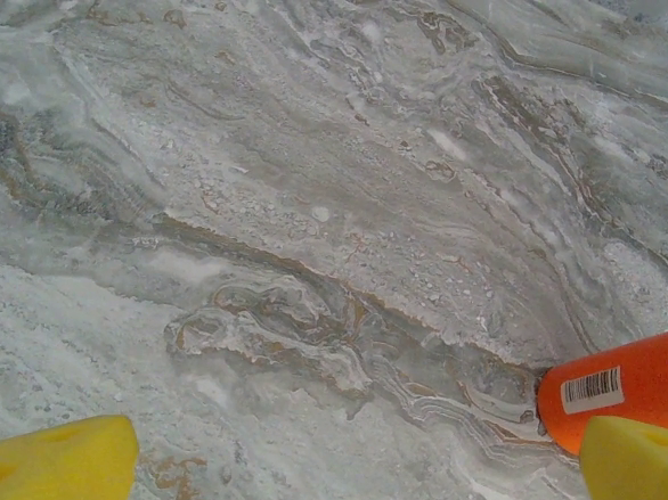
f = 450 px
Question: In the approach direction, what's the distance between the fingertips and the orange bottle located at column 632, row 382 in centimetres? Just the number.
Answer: 8.9

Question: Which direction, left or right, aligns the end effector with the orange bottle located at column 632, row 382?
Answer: right

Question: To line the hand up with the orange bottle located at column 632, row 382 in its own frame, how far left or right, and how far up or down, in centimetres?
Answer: 12.1 right, 5.6 down

